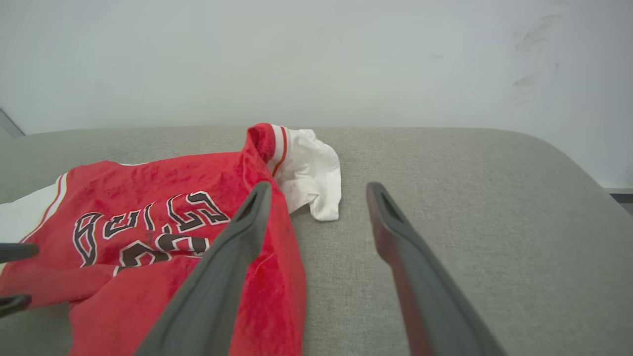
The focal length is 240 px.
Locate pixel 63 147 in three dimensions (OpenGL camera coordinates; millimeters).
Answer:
(-443, 50, -404)

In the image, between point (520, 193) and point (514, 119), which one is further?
point (514, 119)

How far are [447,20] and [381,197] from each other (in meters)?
0.495

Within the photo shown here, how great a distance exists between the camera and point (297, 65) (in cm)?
50.8

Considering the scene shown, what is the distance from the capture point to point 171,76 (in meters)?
0.547

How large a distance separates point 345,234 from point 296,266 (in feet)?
0.199

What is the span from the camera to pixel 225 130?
0.423 m

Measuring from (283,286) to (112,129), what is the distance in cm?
49.3

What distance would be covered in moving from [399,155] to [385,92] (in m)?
0.254

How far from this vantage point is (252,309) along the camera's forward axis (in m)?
0.181

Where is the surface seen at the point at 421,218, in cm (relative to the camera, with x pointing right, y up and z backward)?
(10.8, -4.4, -24.8)

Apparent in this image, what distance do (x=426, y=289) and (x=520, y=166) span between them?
346mm

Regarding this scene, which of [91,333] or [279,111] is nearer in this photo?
[91,333]

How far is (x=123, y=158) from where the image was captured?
13.93 inches

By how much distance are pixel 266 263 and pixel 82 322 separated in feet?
0.405

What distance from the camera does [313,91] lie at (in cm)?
53.9

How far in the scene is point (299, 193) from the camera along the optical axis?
0.253m

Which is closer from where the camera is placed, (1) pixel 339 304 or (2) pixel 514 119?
(1) pixel 339 304

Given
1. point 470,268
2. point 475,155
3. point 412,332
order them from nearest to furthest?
point 412,332 → point 470,268 → point 475,155

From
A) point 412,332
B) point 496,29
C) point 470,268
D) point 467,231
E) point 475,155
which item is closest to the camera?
point 412,332

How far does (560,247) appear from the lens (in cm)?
21.8

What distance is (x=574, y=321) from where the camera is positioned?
0.562ft

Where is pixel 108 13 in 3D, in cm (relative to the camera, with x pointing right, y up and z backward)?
(-42.6, 33.3, -47.0)
